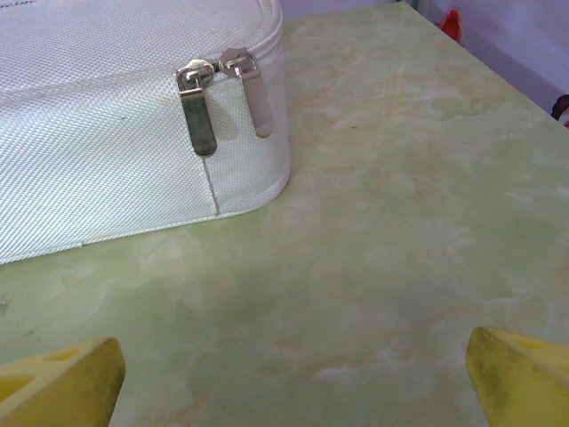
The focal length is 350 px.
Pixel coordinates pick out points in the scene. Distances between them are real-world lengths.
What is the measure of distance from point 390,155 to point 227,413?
179 mm

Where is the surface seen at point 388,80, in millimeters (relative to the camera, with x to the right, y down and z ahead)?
(87, -114, 295)

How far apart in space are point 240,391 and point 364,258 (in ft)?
0.286

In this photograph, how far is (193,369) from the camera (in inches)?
5.85

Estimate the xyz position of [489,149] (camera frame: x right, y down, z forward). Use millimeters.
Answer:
(137, -44, 233)

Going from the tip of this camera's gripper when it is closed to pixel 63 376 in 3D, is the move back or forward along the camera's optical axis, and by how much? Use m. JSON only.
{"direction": "back", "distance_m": 0.021}

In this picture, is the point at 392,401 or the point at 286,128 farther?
the point at 286,128

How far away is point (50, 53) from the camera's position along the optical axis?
0.465 feet

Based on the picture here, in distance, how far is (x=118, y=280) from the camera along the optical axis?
0.178m

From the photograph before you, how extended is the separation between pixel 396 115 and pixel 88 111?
0.207m

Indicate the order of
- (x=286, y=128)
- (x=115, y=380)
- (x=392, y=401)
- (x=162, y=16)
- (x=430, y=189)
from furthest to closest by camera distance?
(x=430, y=189), (x=286, y=128), (x=162, y=16), (x=392, y=401), (x=115, y=380)

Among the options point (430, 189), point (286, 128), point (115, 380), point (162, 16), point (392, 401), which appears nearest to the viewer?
point (115, 380)

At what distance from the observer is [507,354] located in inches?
3.05

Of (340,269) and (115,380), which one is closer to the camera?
(115,380)

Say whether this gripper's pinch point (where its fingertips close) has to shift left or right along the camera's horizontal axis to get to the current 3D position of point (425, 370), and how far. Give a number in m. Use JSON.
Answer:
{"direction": "right", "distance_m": 0.056}

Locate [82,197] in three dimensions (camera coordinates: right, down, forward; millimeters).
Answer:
(-99, -8, 166)

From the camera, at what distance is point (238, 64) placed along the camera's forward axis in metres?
0.143

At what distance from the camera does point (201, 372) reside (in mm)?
148

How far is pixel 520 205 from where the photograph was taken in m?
0.200

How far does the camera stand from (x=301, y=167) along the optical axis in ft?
0.747

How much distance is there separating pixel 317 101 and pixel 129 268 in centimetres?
18.7

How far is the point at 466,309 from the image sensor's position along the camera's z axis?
161 mm

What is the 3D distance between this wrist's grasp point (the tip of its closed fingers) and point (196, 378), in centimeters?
7.5

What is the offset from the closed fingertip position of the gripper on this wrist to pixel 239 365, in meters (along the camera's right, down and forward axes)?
(-0.022, 0.029, 0.056)

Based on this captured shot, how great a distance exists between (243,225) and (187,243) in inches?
1.28

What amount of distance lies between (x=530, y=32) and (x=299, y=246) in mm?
293

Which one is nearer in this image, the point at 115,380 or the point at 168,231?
the point at 115,380
